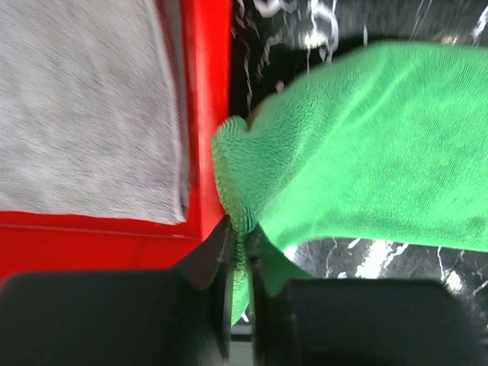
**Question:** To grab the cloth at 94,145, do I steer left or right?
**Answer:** Left

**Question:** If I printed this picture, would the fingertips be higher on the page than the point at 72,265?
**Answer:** Yes

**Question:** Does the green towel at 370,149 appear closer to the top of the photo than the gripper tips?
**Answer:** Yes

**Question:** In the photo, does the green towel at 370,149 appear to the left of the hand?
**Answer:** No

